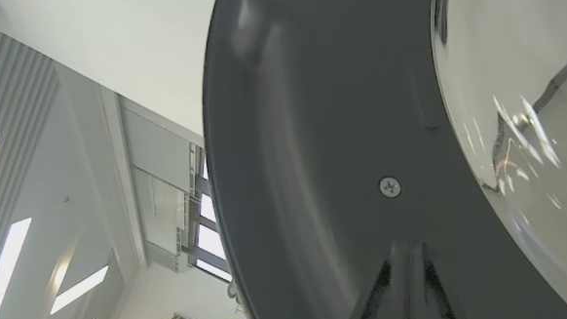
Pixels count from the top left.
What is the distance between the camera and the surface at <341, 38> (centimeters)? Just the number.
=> 16.5
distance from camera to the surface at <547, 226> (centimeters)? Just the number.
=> 15.2
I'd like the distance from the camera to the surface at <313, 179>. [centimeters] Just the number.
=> 15.4
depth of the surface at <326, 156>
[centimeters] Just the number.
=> 15.3
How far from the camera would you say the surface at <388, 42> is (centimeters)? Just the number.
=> 16.5
